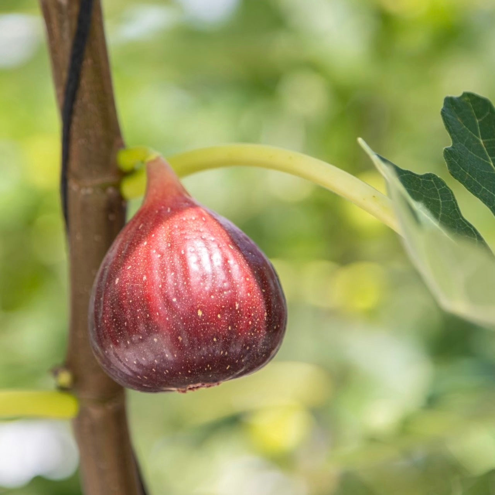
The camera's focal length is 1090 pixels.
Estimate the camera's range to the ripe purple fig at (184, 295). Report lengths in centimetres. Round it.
27 cm or so.
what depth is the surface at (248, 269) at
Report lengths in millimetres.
Around 280 mm.
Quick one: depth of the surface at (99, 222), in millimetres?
It's 317 mm away.
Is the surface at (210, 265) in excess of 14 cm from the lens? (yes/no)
Yes.
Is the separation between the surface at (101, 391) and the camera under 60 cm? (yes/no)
Yes.
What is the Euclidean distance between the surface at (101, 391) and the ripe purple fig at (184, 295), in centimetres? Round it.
About 7 cm apart.
